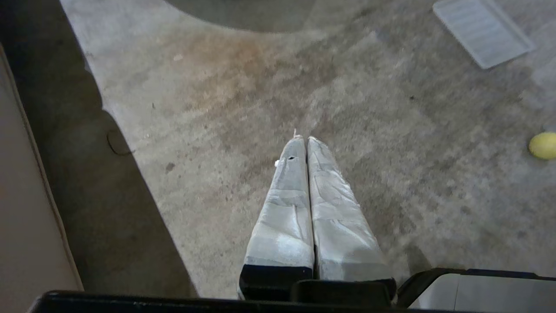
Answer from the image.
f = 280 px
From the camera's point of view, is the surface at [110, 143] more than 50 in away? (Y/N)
N.
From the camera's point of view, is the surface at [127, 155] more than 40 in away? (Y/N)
N.
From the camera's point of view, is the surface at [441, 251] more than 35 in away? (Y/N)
N.
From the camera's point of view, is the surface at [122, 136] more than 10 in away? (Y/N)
Y.
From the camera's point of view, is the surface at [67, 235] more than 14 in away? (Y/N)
Y.
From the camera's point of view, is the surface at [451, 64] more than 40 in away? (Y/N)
N.
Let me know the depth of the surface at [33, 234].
17.3 in.
